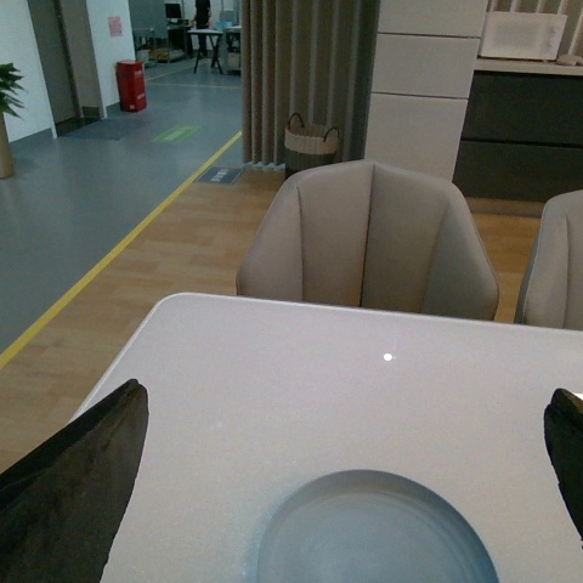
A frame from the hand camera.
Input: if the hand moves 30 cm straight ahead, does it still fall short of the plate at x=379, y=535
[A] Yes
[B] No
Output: [B] No
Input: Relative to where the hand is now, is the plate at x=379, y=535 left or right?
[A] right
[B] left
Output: [A] right
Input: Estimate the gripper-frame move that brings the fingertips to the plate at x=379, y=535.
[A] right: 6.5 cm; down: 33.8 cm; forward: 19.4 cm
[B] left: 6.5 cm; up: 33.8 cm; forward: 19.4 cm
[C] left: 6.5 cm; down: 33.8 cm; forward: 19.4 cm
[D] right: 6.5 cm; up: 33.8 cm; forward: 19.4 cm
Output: [A] right: 6.5 cm; down: 33.8 cm; forward: 19.4 cm
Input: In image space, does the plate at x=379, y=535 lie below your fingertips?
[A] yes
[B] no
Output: [A] yes
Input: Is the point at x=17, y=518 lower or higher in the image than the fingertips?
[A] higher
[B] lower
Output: [B] lower
